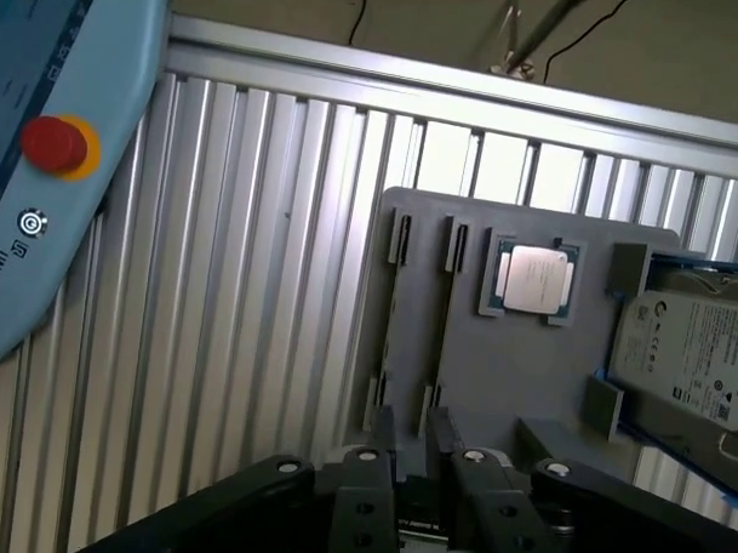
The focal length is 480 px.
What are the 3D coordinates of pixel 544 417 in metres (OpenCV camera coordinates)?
(0.123, 0.099, 0.331)

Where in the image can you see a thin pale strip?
(424, 539)

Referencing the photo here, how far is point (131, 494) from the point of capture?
0.337m

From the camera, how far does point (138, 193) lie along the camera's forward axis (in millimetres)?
321

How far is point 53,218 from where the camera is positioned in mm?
278

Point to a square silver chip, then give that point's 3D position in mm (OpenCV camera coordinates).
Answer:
(533, 281), at (107, 4, 310)

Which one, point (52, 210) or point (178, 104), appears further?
point (178, 104)

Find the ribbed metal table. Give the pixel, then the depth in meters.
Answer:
(249, 289), 0.328 meters

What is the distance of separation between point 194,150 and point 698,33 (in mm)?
1378

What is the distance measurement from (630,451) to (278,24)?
1.154m

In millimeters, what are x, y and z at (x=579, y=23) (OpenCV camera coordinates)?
(520, -623, 1169)

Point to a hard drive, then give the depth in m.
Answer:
[697, 355], 0.247 m

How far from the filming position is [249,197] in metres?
0.323

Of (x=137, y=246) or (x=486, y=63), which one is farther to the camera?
(x=486, y=63)

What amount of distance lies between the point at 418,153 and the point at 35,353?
298mm

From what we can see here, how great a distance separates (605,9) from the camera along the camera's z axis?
116.9 centimetres

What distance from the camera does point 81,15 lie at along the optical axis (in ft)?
0.879

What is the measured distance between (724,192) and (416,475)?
292mm

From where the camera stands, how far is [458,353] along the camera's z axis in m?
0.326

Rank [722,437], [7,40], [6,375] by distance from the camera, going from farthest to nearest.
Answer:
[6,375] → [7,40] → [722,437]

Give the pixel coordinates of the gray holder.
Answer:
(467, 351)

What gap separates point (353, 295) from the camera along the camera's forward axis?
32.9cm
